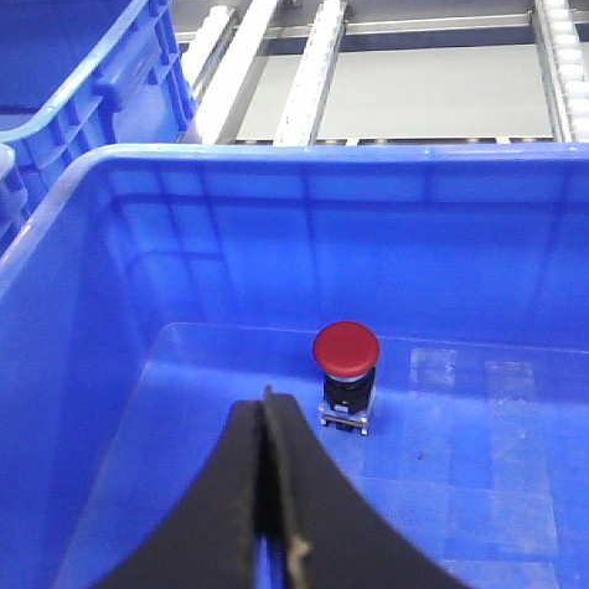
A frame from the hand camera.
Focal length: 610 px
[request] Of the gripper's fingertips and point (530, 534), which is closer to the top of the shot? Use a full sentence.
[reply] The gripper's fingertips are closer to the top edge than point (530, 534).
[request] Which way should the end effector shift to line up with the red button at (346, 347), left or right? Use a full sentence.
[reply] To line up with the red button at (346, 347), the gripper must shift right.
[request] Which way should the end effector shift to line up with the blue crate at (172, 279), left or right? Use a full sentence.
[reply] To line up with the blue crate at (172, 279), the gripper must shift left.
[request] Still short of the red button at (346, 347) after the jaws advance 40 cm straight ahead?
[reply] no
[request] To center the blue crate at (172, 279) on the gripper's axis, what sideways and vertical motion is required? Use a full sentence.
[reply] To line the gripper up with the blue crate at (172, 279) in its own frame, it should move 6.0 cm left and 8.4 cm down.
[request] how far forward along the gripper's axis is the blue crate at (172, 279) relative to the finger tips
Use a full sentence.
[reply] Projected onto the approach axis, the distance from the fingertips to the blue crate at (172, 279) comes to 31.4 cm.
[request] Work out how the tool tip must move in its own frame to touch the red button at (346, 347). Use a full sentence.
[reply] The fingertips will meet the red button at (346, 347) after a gripper-frame move of 5.2 cm right, 9.0 cm down and 21.6 cm forward.
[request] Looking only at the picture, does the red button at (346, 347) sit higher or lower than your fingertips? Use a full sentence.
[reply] In the picture, the red button at (346, 347) appears higher than the fingertips.
